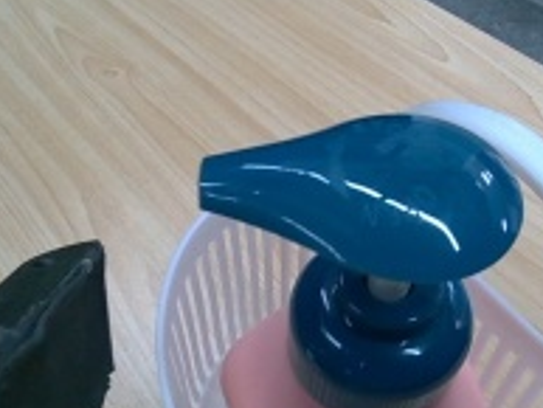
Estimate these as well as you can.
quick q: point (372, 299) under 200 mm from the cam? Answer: yes
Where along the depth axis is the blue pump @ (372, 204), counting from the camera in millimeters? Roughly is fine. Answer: Depth: 88 mm.
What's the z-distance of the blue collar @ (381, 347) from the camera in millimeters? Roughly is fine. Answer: 115 mm from the camera.
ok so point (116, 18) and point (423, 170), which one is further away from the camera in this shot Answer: Point (116, 18) is more distant.
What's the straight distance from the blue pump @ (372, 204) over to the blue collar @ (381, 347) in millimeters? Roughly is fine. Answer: About 39 mm apart.
